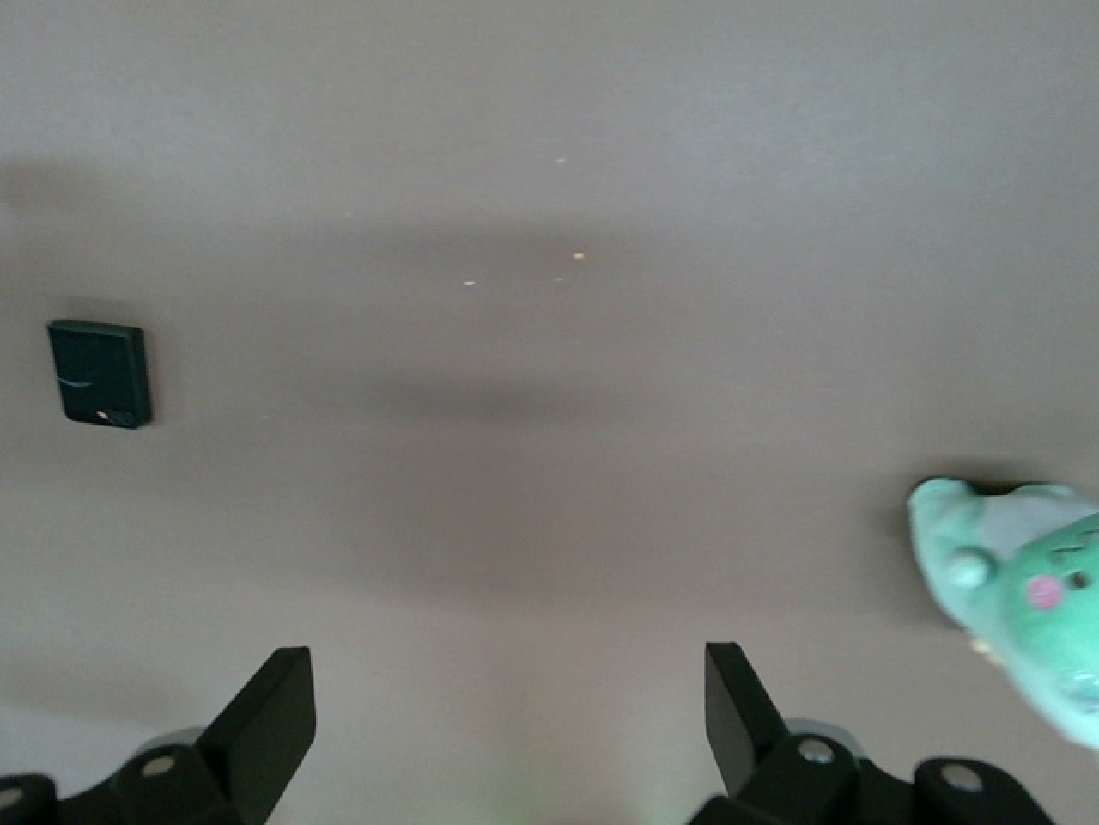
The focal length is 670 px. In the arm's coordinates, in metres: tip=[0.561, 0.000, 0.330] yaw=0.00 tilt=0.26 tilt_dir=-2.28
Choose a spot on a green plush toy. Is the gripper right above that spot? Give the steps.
Green plush toy: at (1008, 562)
Going straight down, the gripper lands at: (613, 355)
Offset right in the picture ~ 0.230 m
Offset up in the picture ~ -0.086 m
Picture right, in the arm's axes = (cos(yaw), sin(yaw)) = (cos(0.00), sin(0.00)) = (1.000, 0.000)
Picture up, in the arm's axes = (-sin(yaw), cos(yaw)) = (0.000, 1.000)
Move = offset right * picture right + offset up * picture up = 0.230 * (1.000, 0.000) + (-0.086) * (0.000, 1.000) = (0.230, -0.086) m
Goal = tip + move = (0.561, 0.000) + (0.230, -0.086) = (0.791, -0.086) m
Distance to move = sqrt(0.230**2 + (-0.086)**2) = 0.246 m
Lined up (within 0.02 m)? 0.246 >= 0.02, so no
